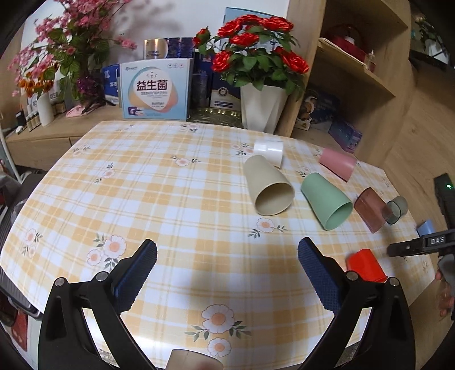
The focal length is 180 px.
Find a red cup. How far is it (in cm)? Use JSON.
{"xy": [362, 262], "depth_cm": 19.5}
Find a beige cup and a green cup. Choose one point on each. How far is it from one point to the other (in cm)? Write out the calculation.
Beige cup: pixel (272, 180), depth ≈ 25.9 cm
Green cup: pixel (330, 204), depth ≈ 25.8 cm
Gap in the image plane ≈ 11.4 cm
Depth gap = 25.9 - 25.8 = 0.1 cm
Straight-line distance = √(gap in the image plane² + depth gap²) = √(11.4² + 0.1²) = 11.4 cm
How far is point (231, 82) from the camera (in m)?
0.43
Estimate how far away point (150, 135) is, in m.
0.44
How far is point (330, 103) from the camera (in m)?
0.69
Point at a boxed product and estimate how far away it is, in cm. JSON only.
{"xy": [155, 88], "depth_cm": 51.3}
